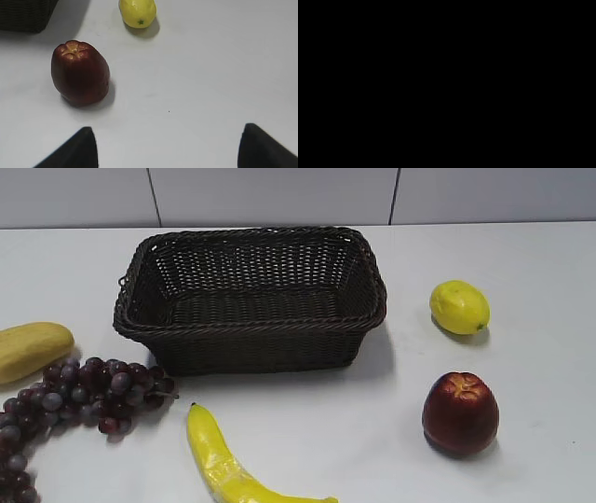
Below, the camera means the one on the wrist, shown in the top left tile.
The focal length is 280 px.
**what's the in-plane offset to the lemon located at (x=137, y=6) from the tool tip's line
No need to be exact.**
0.04 meters left, 0.01 meters up

**Estimate how much forward motion is left before the fingertips come level with the red apple located at (x=80, y=73). No need to be exact.**
about 0.22 meters

**Report the distance the lemon located at (x=137, y=6) lies ahead of the fingertips along the gripper's heading. No need to be exact.**
about 0.37 meters

**Quick one: lateral offset from the jaws to the red apple located at (x=80, y=73)? No need to be exact.**
0.10 meters left

